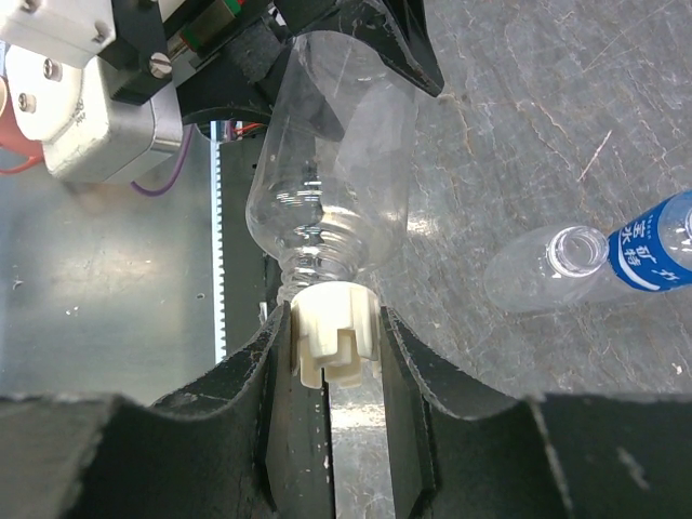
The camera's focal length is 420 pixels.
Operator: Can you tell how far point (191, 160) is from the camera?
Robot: 0.550 metres
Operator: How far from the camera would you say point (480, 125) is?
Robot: 0.485 metres
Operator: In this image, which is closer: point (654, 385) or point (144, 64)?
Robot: point (144, 64)
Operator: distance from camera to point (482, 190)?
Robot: 0.472 metres
